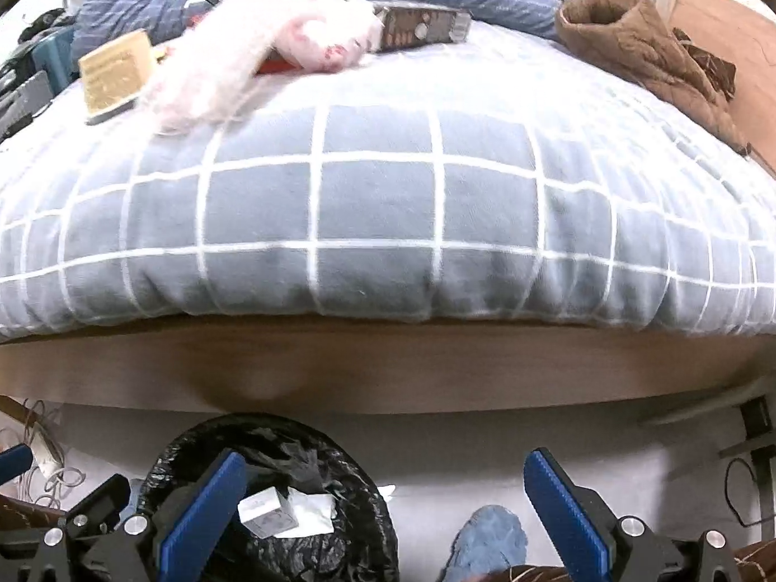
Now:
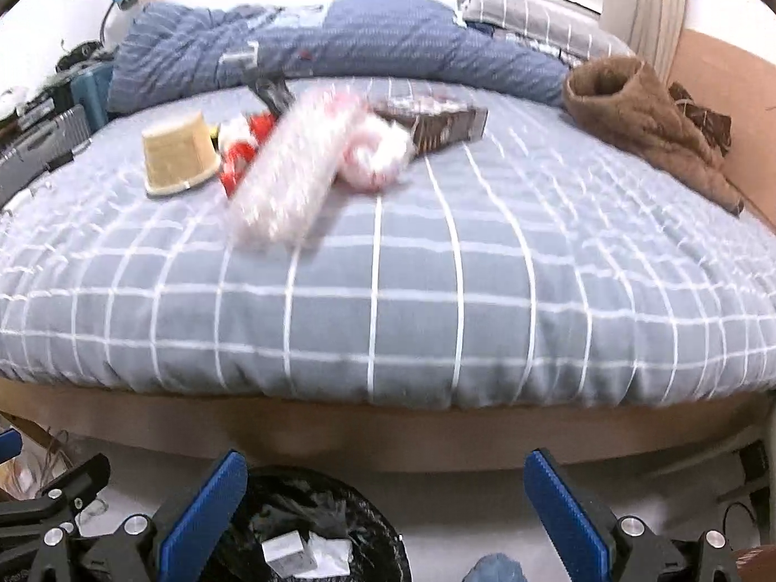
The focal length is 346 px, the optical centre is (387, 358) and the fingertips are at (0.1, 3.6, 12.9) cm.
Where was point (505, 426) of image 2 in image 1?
[503, 356]
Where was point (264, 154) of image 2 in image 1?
[194, 34]
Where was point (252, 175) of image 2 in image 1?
[176, 54]
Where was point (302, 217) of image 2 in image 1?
[233, 91]
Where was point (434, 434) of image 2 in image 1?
[417, 364]
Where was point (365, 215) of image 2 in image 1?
[313, 87]
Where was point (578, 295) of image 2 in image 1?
[596, 177]
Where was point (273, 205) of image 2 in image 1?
[198, 80]
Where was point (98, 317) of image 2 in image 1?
[16, 250]
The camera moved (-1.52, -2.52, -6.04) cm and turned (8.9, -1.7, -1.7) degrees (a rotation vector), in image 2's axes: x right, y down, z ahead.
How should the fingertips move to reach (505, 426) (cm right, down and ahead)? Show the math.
Same point in image 1: (503, 356)
Lens distortion: too large to triangulate
Estimated depth ≈ 28.2 cm
Right of the camera ≈ 10.1 cm
Down from the camera ≈ 5.9 cm
From the fingertips = (right, down, depth) - fingertips = (10.1, 5.9, 28.2) - (0.1, 3.6, 12.9) = (10.0, 2.3, 15.3) cm
Between the fingers? no
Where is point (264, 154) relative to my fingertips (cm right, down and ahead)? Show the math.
Same point in image 1: (194, 34)
Lens distortion: too large to triangulate
Estimated depth ≈ 19.2 cm
Right of the camera ≈ -8.3 cm
Down from the camera ≈ -13.7 cm
From the fingertips = (right, down, depth) - fingertips = (-8.3, -13.7, 19.2) - (0.1, 3.6, 12.9) = (-8.4, -17.3, 6.3) cm
Between the fingers? no
